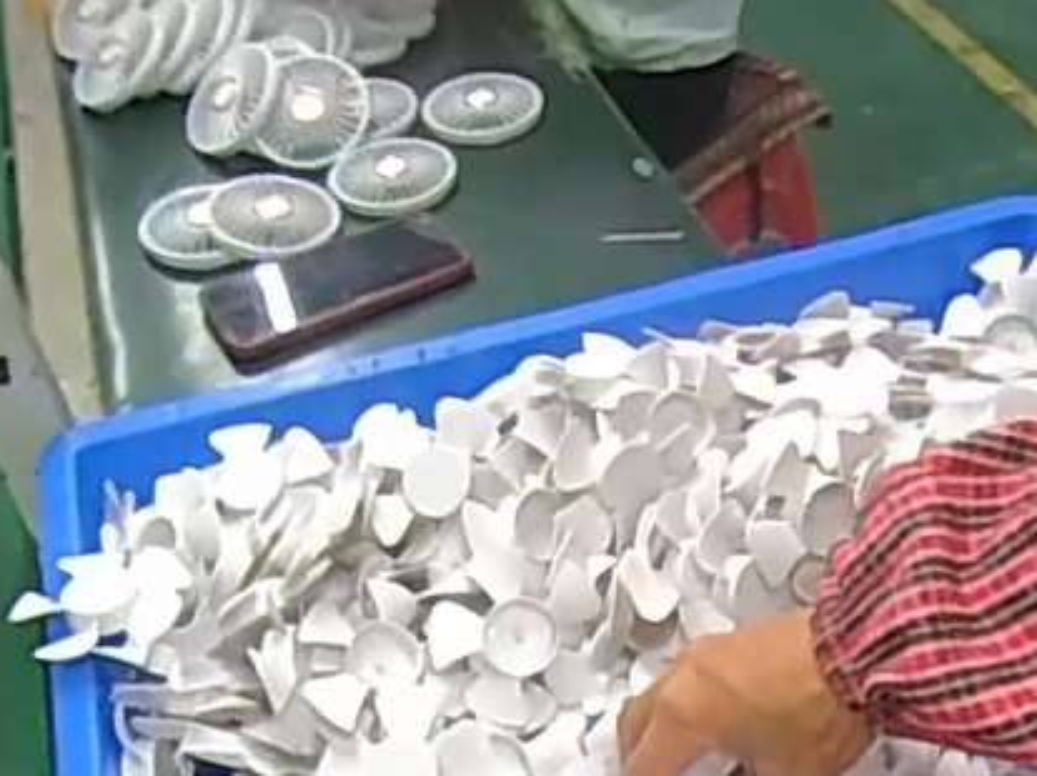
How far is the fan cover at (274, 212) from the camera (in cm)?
96.3
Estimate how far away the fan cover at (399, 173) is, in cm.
100.3
